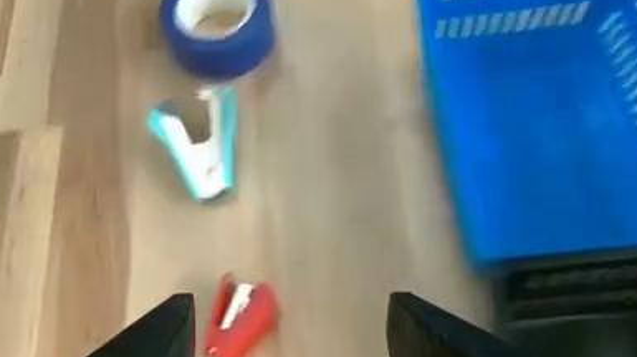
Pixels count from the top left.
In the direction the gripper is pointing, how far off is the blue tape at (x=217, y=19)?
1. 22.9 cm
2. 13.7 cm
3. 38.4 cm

1.

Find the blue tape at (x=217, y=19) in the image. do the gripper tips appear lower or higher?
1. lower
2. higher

1.

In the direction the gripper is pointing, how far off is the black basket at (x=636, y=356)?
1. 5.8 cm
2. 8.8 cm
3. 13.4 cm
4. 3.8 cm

2.

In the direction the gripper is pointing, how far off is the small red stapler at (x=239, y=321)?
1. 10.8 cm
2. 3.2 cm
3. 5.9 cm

1.

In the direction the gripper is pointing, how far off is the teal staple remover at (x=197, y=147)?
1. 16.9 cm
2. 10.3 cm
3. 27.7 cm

1.

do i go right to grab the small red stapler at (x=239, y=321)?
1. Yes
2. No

2.

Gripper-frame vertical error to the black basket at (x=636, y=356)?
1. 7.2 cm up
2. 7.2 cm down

2.

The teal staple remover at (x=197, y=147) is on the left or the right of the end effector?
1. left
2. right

1.

